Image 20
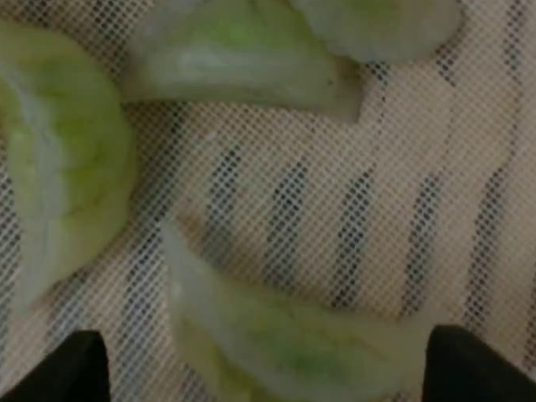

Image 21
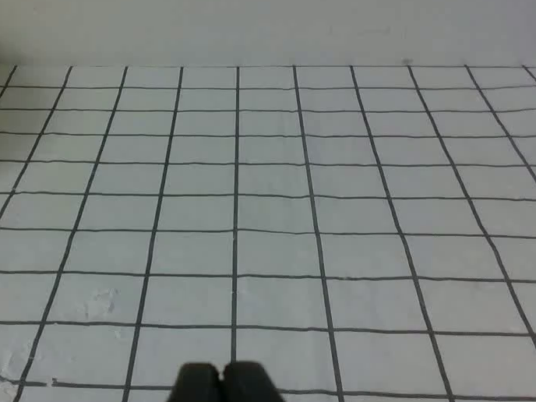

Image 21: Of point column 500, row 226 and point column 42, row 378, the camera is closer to point column 42, row 378.
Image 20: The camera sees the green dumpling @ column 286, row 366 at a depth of 14.3cm.
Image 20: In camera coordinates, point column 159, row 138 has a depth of 14.2cm.
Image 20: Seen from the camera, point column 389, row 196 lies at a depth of 15.1cm.
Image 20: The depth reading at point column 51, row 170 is 11.9cm.
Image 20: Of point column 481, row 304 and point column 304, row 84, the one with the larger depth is point column 481, row 304.
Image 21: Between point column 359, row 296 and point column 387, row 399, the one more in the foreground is point column 387, row 399.
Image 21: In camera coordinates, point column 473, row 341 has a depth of 33.4cm.
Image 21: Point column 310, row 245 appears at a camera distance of 38.4cm.
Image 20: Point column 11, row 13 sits 13.6cm from the camera.
